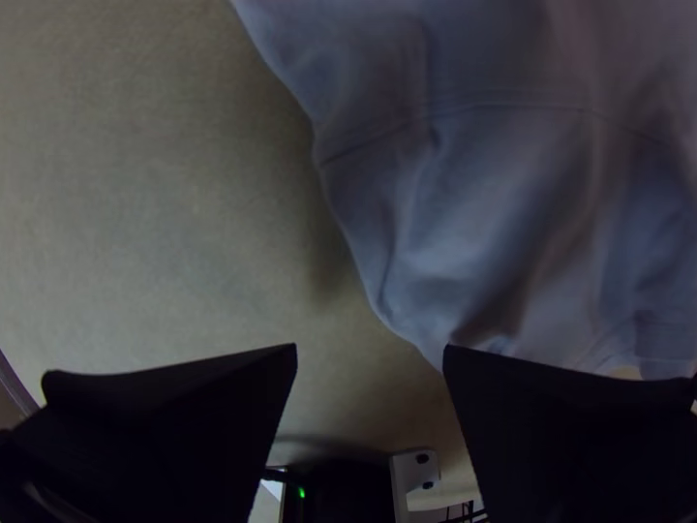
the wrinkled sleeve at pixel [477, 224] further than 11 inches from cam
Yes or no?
no
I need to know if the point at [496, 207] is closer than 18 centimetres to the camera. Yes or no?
yes
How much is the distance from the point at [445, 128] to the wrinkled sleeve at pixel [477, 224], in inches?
It comes to 1.4 inches.
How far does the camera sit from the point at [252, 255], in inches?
About 4.7 inches from the camera.
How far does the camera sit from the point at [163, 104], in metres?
0.095 metres or so.
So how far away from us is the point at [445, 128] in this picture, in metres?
Depth: 0.099 metres.
